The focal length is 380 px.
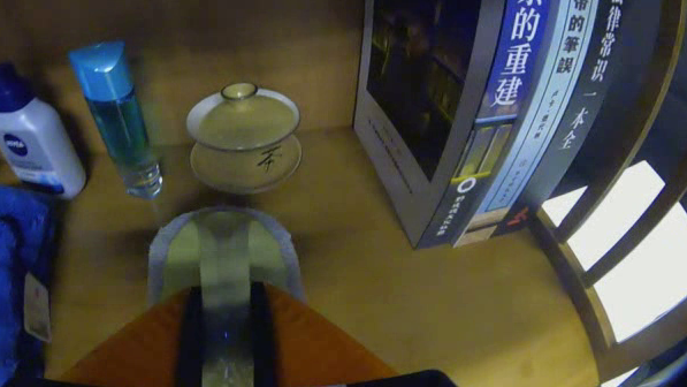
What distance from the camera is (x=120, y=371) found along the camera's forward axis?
0.073 m

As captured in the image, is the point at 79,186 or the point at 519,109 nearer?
the point at 519,109

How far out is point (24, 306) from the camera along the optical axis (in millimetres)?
154

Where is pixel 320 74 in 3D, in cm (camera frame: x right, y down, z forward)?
(-1.7, -12.1, 32.3)

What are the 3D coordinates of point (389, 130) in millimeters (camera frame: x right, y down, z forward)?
(37, -54, 292)

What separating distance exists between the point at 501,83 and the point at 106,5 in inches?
11.02

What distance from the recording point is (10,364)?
4.78 inches

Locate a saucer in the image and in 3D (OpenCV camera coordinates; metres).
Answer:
(227, 175), at (-0.088, -0.015, 0.278)

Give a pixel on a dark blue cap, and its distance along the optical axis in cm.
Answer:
(6,86), 17.4 cm

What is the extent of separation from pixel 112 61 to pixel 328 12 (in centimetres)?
18.1

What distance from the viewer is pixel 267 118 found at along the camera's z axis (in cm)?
26.2

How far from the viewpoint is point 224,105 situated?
265 millimetres

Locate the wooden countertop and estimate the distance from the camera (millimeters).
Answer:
[402, 302], 245 millimeters

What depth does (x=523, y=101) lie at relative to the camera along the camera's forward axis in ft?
0.589

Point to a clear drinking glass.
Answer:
(223, 247)

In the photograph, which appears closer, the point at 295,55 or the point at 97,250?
the point at 97,250

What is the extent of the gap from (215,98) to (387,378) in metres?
0.270

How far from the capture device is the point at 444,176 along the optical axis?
8.90 inches

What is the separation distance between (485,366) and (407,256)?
11.3cm

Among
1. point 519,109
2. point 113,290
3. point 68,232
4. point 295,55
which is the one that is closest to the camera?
point 519,109

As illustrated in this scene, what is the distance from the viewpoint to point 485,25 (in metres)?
0.152
